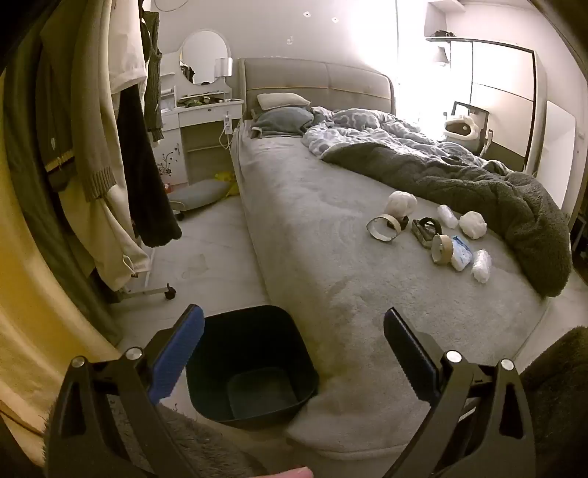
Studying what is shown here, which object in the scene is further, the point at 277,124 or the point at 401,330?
the point at 277,124

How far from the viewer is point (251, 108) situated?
1.501 metres

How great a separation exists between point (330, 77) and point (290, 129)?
93.2 centimetres

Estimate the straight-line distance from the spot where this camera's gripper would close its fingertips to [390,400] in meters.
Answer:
0.171

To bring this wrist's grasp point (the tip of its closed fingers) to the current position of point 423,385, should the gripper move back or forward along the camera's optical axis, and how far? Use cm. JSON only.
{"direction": "back", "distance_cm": 6.8}

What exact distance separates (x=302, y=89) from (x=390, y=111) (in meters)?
0.958

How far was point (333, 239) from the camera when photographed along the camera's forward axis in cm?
37.7

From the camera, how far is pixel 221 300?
79.6 cm

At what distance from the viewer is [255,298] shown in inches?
31.83

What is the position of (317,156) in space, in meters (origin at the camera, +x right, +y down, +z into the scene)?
(0.090, -0.324, 0.784)

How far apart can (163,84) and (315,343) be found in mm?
2032

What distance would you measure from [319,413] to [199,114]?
174.2cm

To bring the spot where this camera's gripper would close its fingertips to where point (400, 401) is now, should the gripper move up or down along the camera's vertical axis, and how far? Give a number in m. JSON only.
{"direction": "down", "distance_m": 0.126}

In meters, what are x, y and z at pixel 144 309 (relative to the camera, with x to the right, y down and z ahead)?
(-0.583, 0.257, 0.724)

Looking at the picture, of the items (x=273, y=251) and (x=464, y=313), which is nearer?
(x=464, y=313)

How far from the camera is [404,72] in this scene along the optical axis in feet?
5.726

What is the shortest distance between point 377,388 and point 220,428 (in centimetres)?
49.4

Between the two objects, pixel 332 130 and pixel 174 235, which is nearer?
pixel 174 235

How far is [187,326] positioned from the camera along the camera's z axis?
0.289 feet

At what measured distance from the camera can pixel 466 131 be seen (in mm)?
1400

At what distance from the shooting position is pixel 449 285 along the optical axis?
267 mm

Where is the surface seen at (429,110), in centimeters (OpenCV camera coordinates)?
(149.1, -145.8, 180.6)

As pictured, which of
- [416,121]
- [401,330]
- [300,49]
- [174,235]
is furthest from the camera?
[416,121]

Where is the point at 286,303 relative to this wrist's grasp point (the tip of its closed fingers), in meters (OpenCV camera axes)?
(-0.013, 0.082, 0.311)

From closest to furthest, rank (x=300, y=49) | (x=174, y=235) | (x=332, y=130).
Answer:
(x=174, y=235) → (x=332, y=130) → (x=300, y=49)

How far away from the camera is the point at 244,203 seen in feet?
3.635

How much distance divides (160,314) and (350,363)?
2.465 ft
